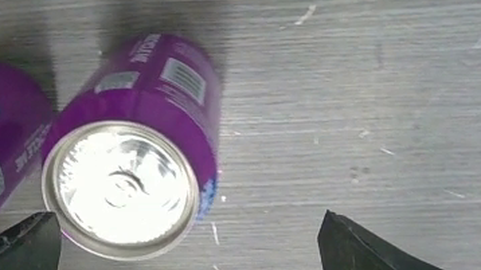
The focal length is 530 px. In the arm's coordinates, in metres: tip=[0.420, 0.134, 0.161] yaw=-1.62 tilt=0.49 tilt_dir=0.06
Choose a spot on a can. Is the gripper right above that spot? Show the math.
Can: pixel (129, 171)
Where the gripper would land: (194, 179)
Offset right in the picture: about -0.022 m
Offset up in the picture: about 0.002 m
Picture right, in the arm's axes = (cos(yaw), sin(yaw)) = (cos(-1.62), sin(-1.62)) = (-0.049, -0.999)
Picture up, in the arm's axes = (-sin(yaw), cos(yaw)) = (0.999, -0.049)
Move = offset right * picture right + offset up * picture up = -0.022 * (-0.049, -0.999) + 0.002 * (0.999, -0.049) = (0.003, 0.022) m
Target = tip + move = (0.420, 0.134) + (0.003, 0.022) = (0.423, 0.156) m
Length of the move = sqrt(0.003^2 + 0.022^2) = 0.022 m
Lined up (within 0.02 m)? 0.022 >= 0.02, so no
